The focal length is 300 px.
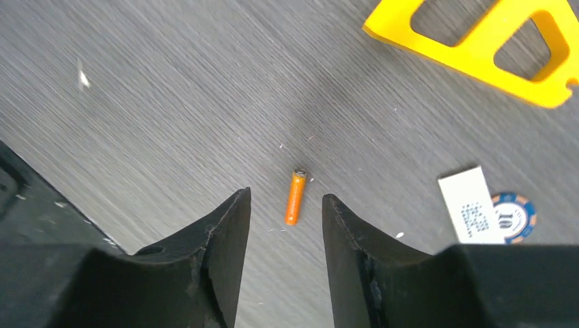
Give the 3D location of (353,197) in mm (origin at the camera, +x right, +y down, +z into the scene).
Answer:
(47, 25, 226)

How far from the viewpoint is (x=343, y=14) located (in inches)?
7.70

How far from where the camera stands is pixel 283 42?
0.673 ft

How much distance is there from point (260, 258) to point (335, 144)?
0.116 meters

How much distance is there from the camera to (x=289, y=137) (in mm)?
221

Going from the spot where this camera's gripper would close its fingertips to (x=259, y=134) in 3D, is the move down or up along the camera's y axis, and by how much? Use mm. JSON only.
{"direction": "up", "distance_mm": 40}

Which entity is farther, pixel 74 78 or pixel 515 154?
pixel 74 78

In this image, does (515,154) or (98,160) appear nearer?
(515,154)

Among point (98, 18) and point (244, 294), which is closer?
point (98, 18)

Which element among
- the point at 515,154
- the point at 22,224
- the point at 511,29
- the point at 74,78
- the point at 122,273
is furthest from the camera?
the point at 22,224

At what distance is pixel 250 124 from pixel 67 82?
6.09 inches

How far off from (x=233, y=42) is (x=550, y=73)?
0.667ft

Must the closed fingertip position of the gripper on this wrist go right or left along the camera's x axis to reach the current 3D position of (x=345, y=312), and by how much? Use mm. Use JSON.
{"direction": "right", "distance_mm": 18}

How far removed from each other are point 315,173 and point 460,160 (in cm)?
10.4

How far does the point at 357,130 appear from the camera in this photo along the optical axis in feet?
0.698

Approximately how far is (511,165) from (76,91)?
334mm

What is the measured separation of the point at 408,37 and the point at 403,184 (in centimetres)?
10.1

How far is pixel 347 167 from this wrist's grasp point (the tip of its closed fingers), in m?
0.086

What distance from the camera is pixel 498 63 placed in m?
0.190

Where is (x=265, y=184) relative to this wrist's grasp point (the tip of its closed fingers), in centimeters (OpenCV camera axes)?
(-1.7, -0.2, 8.4)

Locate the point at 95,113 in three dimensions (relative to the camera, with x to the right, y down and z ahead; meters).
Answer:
(-0.159, -0.042, 0.238)

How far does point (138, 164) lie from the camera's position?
24.4 cm

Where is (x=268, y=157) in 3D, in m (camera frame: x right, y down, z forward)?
(-0.017, -0.006, 0.227)

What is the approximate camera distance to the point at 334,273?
0.325ft

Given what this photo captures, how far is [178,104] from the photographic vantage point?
227mm

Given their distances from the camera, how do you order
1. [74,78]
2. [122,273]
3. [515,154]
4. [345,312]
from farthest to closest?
1. [74,78]
2. [515,154]
3. [345,312]
4. [122,273]

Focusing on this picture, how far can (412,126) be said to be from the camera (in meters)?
0.207
